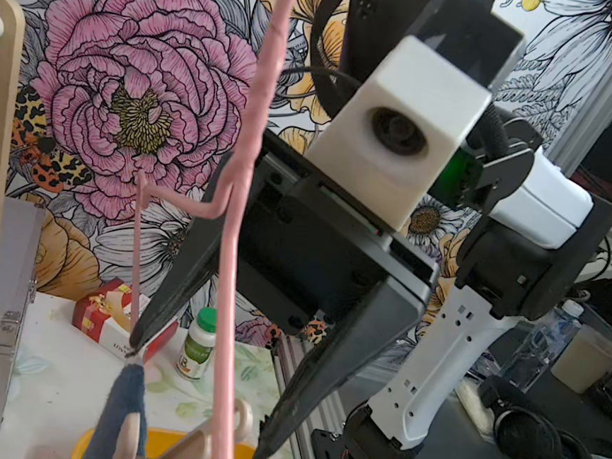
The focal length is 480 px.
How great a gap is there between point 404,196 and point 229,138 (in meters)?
0.583

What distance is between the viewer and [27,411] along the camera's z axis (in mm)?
544

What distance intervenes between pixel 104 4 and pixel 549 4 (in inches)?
24.82

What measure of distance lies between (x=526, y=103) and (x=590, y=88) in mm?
99

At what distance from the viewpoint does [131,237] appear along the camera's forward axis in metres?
0.777

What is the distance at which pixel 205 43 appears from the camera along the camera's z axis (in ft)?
2.204

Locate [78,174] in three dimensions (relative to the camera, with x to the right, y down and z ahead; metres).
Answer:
(-0.363, -0.083, 0.709)

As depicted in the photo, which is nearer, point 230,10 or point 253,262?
point 253,262

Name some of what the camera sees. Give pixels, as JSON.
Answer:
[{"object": "pink hanger", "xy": [256, 82]}]

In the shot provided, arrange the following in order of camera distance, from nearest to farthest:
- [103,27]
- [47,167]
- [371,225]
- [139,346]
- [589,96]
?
[139,346] < [371,225] < [103,27] < [47,167] < [589,96]

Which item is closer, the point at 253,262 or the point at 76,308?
the point at 253,262

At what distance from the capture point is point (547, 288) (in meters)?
0.508

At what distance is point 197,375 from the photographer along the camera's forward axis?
719 millimetres

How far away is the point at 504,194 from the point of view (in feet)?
1.116

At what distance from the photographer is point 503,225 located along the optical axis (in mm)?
505

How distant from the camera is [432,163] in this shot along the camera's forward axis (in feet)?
0.489

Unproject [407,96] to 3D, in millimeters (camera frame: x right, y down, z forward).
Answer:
(26, -34, 139)

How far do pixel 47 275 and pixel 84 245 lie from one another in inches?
3.60
